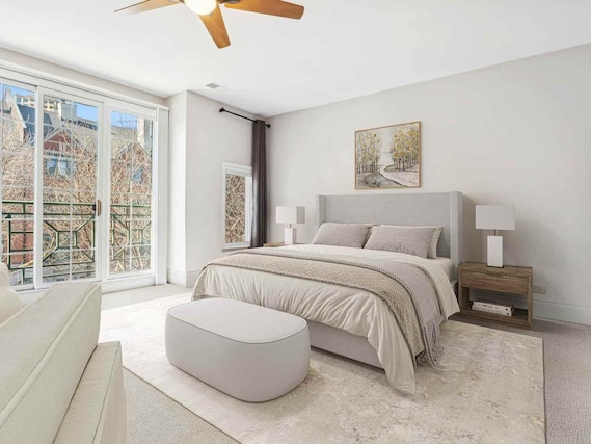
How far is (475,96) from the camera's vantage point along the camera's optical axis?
3809 millimetres

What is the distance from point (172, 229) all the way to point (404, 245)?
3174mm

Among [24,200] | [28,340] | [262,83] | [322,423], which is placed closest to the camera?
[28,340]

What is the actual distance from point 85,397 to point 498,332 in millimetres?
3292

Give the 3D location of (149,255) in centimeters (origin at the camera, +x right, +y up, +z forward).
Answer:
(-212, -48, 470)

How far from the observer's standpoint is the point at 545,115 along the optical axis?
3440 mm

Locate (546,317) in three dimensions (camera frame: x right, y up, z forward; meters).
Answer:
(2.55, -0.97, 3.44)

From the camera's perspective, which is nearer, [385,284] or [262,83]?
[385,284]

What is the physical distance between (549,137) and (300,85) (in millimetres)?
2794

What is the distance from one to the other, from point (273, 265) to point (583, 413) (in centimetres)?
204

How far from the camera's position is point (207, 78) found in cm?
409

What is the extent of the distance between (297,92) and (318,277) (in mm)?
3045

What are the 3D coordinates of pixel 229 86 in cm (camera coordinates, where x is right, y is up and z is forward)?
(-88, 179, 435)

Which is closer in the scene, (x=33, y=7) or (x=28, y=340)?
(x=28, y=340)

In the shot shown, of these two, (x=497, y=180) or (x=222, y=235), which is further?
(x=222, y=235)

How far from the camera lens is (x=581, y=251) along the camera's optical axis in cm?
330

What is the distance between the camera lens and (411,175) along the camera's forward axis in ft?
13.9

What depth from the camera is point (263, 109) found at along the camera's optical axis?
5.30m

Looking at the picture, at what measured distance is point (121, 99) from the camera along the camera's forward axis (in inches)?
168

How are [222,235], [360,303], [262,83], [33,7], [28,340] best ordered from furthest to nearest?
[222,235], [262,83], [33,7], [360,303], [28,340]

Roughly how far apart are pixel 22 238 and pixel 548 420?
4.70 metres

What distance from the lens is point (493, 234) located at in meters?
3.67

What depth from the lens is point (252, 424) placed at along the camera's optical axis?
1.65 metres
